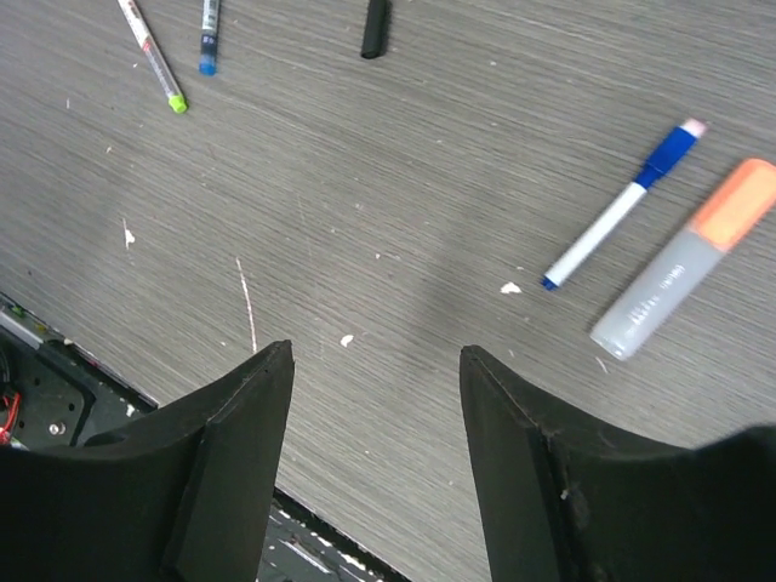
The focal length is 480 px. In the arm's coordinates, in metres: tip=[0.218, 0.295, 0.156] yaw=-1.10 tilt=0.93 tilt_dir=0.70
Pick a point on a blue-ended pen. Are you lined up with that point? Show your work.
Blue-ended pen: at (683, 138)
Where the gripper would land, going straight down: (449, 330)
Gap right in the picture ≈ 0.122 m
Gap up in the picture ≈ 0.098 m
Picture right, in the arm's axes = (cos(yaw), sin(yaw)) = (cos(-1.10), sin(-1.10)) = (0.454, -0.891)
Picture up, in the arm's axes = (-sin(yaw), cos(yaw)) = (0.891, 0.454)
Move = gap right × picture right + gap up × picture up = 0.122 × (0.454, -0.891) + 0.098 × (0.891, 0.454) = (0.143, -0.064) m
Target = tip + move = (0.218, 0.295) + (0.143, -0.064) = (0.361, 0.231) m
Length of the move = √(0.143² + (-0.064)²) = 0.157 m
Lined up (within 0.02 m)? 0.157 ≥ 0.02, so no
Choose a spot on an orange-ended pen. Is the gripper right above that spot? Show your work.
Orange-ended pen: at (745, 197)
Where the gripper would land, going straight down: (449, 330)
Gap right in the picture ≈ 0.146 m
Gap up in the picture ≈ 0.067 m
Picture right, in the arm's axes = (cos(yaw), sin(yaw)) = (cos(-1.10), sin(-1.10)) = (0.454, -0.891)
Picture up, in the arm's axes = (-sin(yaw), cos(yaw)) = (0.891, 0.454)
Move = gap right × picture right + gap up × picture up = 0.146 × (0.454, -0.891) + 0.067 × (0.891, 0.454) = (0.126, -0.100) m
Target = tip + move = (0.218, 0.295) + (0.126, -0.100) = (0.344, 0.195) m
Length of the move = √(0.126² + (-0.100)²) = 0.161 m
Lined up (within 0.02 m)? 0.161 ≥ 0.02, so no
